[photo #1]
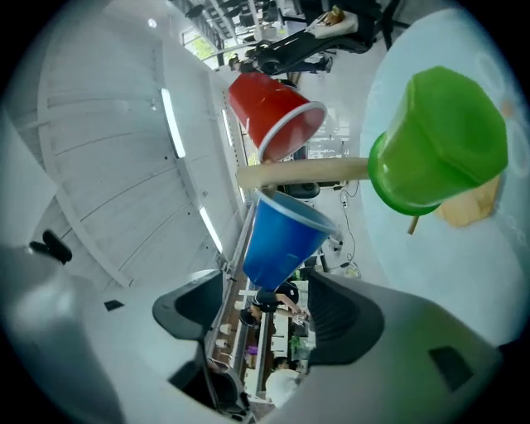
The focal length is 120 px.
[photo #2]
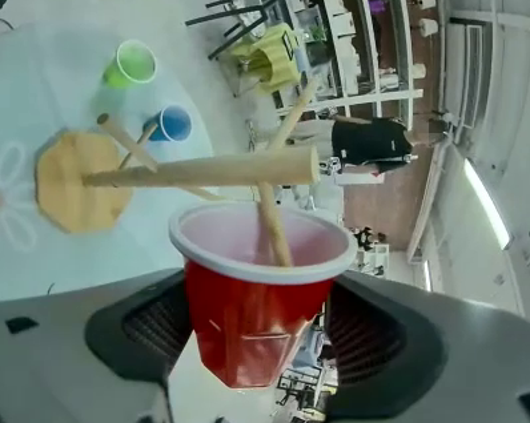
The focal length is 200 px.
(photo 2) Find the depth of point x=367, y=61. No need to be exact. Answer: 2.3 m
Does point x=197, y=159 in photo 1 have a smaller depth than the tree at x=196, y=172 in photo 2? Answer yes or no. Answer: no
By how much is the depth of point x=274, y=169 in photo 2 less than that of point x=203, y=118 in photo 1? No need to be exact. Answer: 2.8 m
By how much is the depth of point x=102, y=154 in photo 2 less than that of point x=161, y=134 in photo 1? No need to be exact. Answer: 1.4 m
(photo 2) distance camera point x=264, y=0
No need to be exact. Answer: 1.2 m
